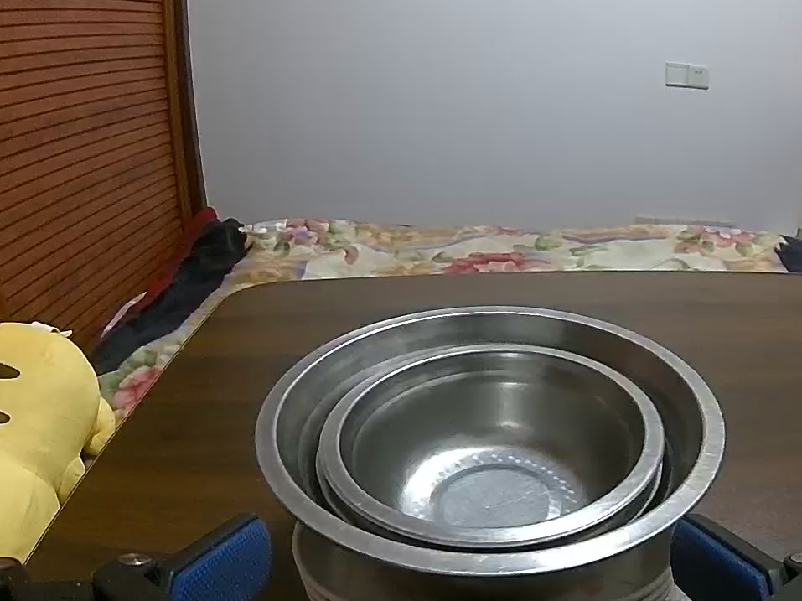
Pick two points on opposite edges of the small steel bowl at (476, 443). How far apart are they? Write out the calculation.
True size ≈ 12.8 cm
Opposite edges: (320, 442), (663, 449)
Size in pixels = √((663 − 320)² + (449 − 442)²) = 343 px
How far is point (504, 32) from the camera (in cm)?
197.5
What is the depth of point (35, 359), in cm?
60.3
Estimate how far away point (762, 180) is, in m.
2.185
